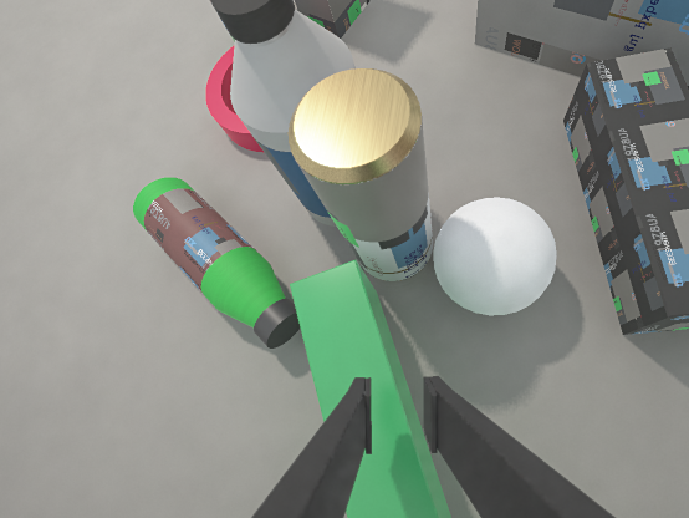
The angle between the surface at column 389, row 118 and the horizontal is 0°.
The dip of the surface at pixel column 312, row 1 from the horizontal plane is 90°.
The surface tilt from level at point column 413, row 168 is 90°.
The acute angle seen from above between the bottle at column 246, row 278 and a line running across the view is 45°.
